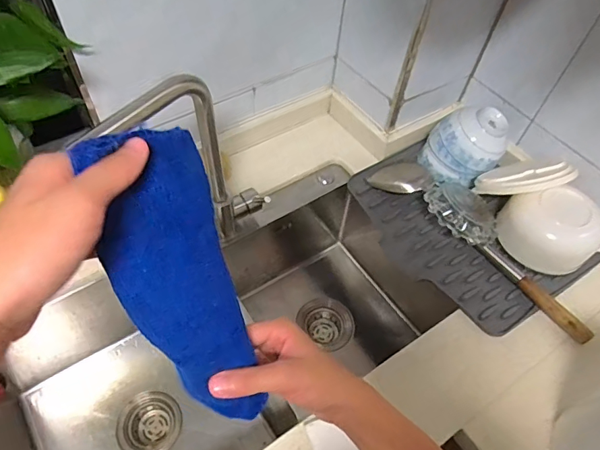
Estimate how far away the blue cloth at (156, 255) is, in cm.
30.1
